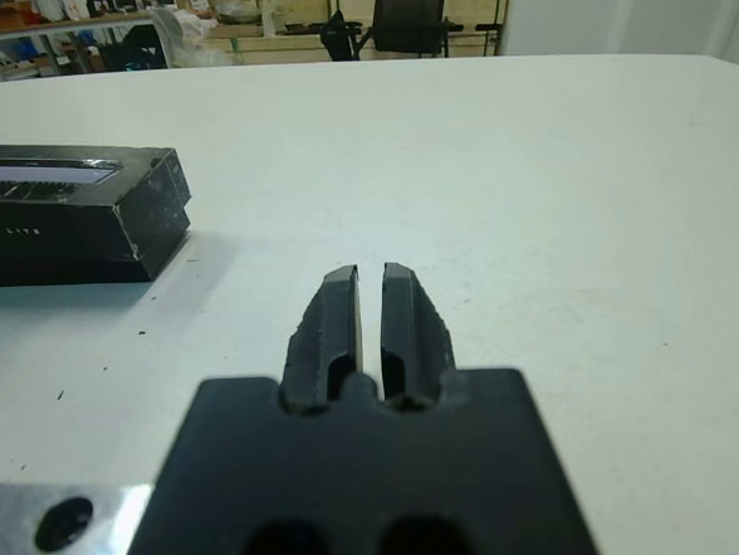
distance from camera to the box at <69, 225> (meters): 0.14
lens-to-spot at <655, 47> distance (meters): 2.17
the spot at <615, 25> vs the spot at <465, 306> nearer: spot at <465, 306>
spatial distance the spot at <465, 306> to the box at <69, 225> (meters): 0.16
